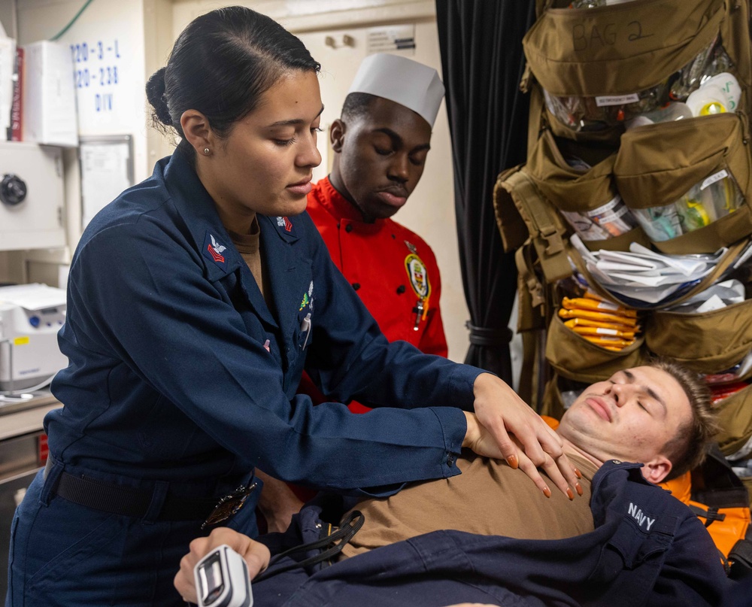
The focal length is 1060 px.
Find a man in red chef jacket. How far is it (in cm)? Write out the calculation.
Location: (366, 219)
Endpoints: (283, 527), (404, 57)
Apparent span = √((404 - 283)² + (527 - 57)²) = 485 px
True span ≈ 98.3 cm
Depth = focal length × true span / apparent span = 1060 × 98.3 / 485 = 214.8 cm
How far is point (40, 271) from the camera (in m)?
3.316
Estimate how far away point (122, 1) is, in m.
3.042
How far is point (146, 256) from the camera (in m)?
1.444
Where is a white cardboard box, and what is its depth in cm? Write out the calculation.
Location: (49, 95)
Endpoints: (45, 40), (53, 144)
Apparent span = √((53 - 45)² + (144 - 40)²) = 104 px
True span ≈ 30.3 cm
Depth = focal length × true span / apparent span = 1060 × 30.3 / 104 = 308.8 cm
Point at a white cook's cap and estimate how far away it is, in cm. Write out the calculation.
Location: (401, 83)
Endpoints: (359, 68), (441, 98)
Apparent span = √((441 - 359)² + (98 - 68)²) = 87 px
True span ≈ 17.9 cm
Depth = focal length × true span / apparent span = 1060 × 17.9 / 87 = 218.1 cm
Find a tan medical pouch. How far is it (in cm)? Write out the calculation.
Location: (577, 188)
Endpoints: (535, 146), (647, 245)
Apparent span = √((647 - 535)² + (245 - 146)²) = 149 px
True span ≈ 29.8 cm
Depth = focal length × true span / apparent span = 1060 × 29.8 / 149 = 212.0 cm
